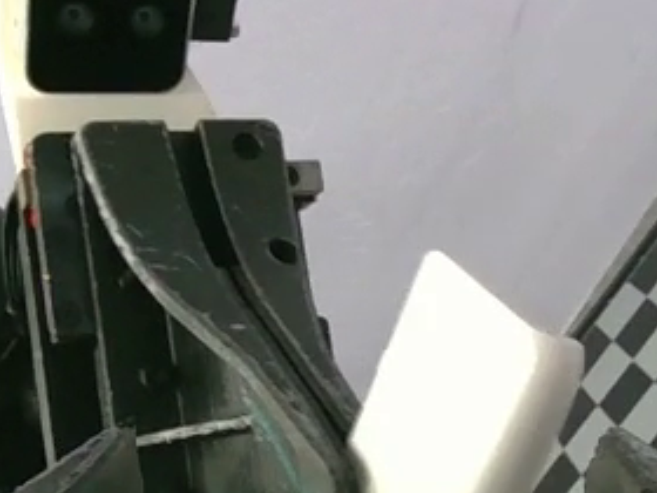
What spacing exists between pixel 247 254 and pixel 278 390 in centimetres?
5.0

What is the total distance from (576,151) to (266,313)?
2.133 ft

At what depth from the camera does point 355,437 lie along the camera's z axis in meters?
0.18

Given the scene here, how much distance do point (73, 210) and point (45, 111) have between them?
0.112 ft

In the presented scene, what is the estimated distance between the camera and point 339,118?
798 mm

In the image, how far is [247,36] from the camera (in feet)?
2.55

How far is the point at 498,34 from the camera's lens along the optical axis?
2.632ft

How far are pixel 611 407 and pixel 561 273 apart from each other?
24.4 centimetres

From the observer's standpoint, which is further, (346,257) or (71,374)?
(346,257)

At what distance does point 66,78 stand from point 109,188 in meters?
0.05

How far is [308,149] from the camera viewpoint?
796 millimetres

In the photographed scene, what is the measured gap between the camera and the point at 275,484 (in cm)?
19.2

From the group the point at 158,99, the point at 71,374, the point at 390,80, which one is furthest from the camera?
the point at 390,80

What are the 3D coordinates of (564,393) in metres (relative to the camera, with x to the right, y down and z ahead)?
(0.035, 0.021, 0.146)

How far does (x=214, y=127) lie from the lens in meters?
0.26

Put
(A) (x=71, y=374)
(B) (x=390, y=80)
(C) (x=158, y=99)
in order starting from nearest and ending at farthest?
(A) (x=71, y=374), (C) (x=158, y=99), (B) (x=390, y=80)

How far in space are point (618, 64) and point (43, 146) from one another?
0.66 metres

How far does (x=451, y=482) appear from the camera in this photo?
153 mm

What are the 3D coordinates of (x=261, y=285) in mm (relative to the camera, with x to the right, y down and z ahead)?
(-14, 9, 226)

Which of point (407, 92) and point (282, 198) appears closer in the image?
point (282, 198)

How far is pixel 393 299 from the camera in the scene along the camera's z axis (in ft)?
2.71

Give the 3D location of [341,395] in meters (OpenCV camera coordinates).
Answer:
(0.003, 0.029, 0.194)
